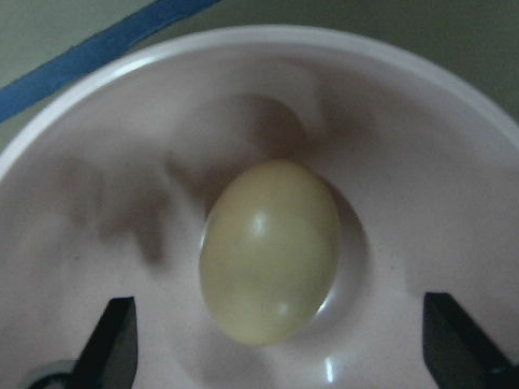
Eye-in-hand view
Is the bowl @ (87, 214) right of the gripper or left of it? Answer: Left, no doubt.
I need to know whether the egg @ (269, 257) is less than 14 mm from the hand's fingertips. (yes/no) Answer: no
